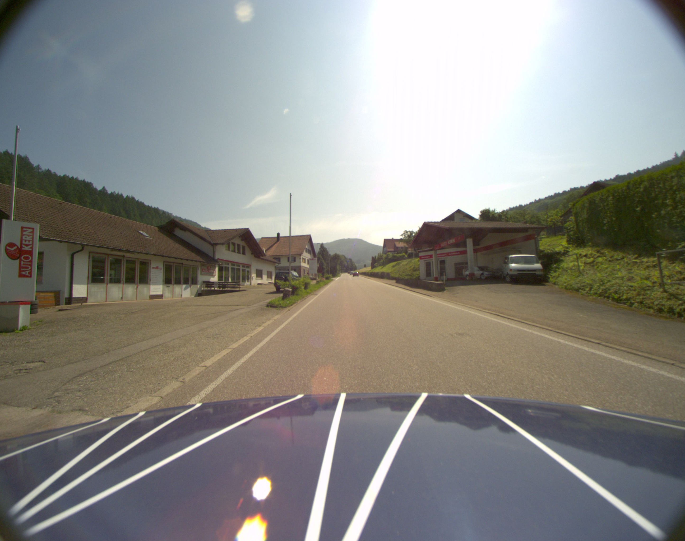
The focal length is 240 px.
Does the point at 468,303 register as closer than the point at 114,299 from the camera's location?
Yes

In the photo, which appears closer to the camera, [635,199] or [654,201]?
[654,201]

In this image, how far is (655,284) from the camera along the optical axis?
8097 mm

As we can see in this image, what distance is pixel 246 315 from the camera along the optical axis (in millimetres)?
10138

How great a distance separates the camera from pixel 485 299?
11.1 metres

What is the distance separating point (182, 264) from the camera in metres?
21.6

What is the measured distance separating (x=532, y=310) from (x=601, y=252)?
9.86 meters

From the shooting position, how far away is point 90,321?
9488 mm

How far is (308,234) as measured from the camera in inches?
2482

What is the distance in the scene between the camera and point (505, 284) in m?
16.5

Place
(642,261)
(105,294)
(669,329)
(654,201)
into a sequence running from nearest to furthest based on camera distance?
(669,329)
(654,201)
(642,261)
(105,294)

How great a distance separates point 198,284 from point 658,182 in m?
30.0

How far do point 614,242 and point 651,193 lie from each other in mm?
4209

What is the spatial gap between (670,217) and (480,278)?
1537cm

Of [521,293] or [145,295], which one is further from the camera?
[145,295]

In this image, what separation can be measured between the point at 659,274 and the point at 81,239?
85.8 ft

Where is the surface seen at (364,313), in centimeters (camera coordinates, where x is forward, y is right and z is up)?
(937, 82, -159)

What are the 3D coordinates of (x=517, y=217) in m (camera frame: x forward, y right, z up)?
(54.60, 39.42, 12.76)

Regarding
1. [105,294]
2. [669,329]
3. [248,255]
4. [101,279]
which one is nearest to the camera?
[669,329]

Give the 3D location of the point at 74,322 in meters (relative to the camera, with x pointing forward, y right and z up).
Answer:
(9.29, -10.41, -1.89)

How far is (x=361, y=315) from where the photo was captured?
918cm

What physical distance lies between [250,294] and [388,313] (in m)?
13.9

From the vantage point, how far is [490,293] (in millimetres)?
12856
